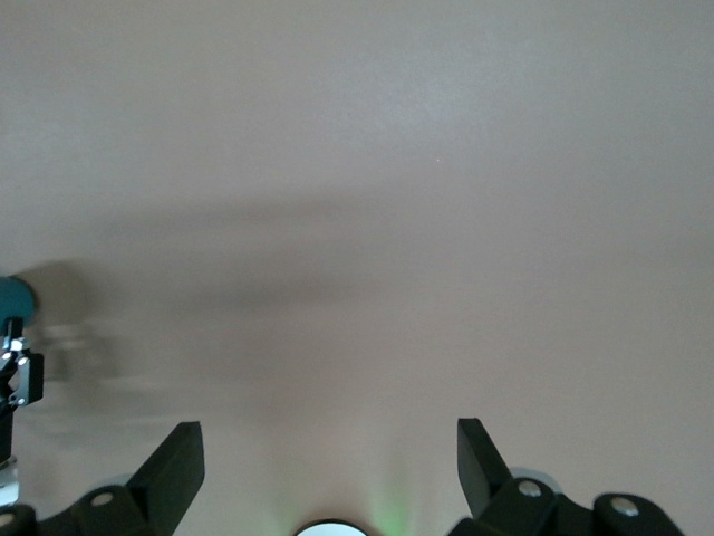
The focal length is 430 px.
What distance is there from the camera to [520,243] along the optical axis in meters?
0.555

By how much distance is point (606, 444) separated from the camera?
646 millimetres

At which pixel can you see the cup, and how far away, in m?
(13, 300), 0.527 m

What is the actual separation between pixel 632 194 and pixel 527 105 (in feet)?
0.583

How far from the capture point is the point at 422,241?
1.819 feet

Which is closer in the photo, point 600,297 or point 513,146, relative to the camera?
point 513,146

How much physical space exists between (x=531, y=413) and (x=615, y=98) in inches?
17.08

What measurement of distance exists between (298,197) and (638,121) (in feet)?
1.378

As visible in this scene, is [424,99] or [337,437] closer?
[424,99]

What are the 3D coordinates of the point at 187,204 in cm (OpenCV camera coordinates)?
(-21.6, -8.1, 54.0)

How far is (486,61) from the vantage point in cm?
49.2

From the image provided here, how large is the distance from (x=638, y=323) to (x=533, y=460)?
0.256m

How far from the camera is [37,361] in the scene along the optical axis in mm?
511

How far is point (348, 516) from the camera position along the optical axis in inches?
26.97

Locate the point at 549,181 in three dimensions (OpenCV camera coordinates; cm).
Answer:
(23.5, -10.9, 53.2)

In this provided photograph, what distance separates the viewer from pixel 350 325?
23.16 inches

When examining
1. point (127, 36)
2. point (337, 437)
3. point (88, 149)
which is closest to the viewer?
point (127, 36)

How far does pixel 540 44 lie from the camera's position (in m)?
0.487
